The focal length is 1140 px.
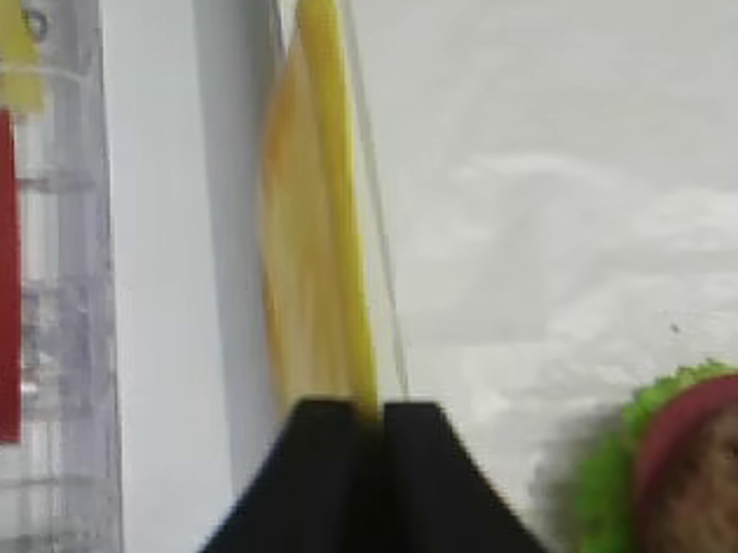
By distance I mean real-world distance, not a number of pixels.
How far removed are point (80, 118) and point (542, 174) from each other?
15.3cm

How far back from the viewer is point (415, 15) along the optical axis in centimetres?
40.4

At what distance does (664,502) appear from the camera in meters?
0.307

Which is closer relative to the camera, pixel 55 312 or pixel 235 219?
pixel 55 312

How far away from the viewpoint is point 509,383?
0.353 meters

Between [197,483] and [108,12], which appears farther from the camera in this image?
[108,12]

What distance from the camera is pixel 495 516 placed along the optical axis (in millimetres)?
92

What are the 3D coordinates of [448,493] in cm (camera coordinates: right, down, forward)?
(0.7, 1.8, 9.6)

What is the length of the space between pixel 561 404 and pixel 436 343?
0.043 meters

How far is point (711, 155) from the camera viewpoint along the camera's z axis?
0.411 meters

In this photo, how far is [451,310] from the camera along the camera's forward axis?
14.14 inches

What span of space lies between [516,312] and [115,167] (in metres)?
0.133

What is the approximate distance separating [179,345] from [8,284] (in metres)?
0.084

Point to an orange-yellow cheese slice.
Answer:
(312, 223)

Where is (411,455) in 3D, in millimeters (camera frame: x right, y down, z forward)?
(4, 16, 103)

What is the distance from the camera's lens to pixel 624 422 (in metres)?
0.335

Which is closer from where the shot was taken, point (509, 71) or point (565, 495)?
point (565, 495)

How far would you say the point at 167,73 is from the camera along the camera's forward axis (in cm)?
37.0
